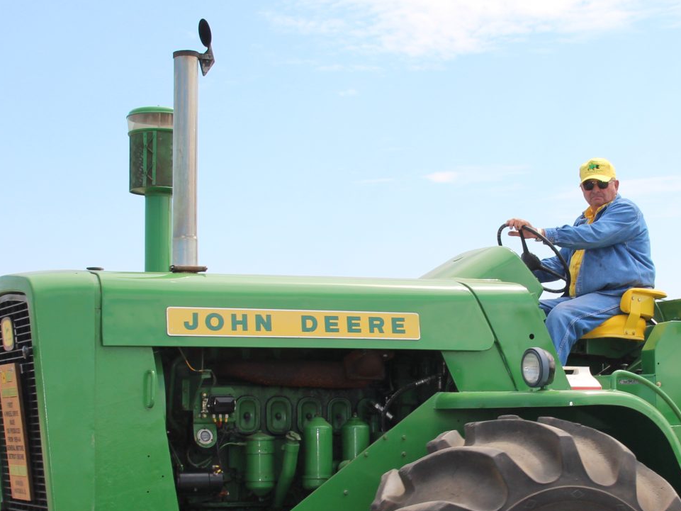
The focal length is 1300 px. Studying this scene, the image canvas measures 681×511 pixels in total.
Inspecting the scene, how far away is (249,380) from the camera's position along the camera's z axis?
5507mm

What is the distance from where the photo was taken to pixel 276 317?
533 cm

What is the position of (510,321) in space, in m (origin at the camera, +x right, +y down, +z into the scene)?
(0.74, 0.29, 5.67)

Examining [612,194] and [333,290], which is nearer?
[333,290]

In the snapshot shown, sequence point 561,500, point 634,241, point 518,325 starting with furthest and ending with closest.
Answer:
point 634,241 → point 518,325 → point 561,500

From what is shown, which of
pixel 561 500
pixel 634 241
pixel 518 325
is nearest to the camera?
pixel 561 500

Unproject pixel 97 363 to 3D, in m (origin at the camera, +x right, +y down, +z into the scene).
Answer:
(-0.93, 0.42, 5.14)

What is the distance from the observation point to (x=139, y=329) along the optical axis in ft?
17.0

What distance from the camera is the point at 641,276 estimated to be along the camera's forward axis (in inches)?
268

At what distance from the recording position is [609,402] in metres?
5.25

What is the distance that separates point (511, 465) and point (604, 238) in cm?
244

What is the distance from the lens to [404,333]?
5485mm

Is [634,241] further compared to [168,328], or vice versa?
[634,241]

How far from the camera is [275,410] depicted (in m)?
5.54

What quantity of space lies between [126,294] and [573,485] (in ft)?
6.19

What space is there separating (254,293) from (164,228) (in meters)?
0.81

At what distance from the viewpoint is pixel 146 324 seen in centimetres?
519

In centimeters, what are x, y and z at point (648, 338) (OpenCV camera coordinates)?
(158, 42, 657)

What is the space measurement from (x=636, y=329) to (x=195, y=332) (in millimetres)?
2554

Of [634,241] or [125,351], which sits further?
[634,241]

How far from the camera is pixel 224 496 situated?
18.3 feet

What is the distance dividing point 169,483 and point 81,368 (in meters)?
0.56

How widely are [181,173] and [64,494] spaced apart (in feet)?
4.87
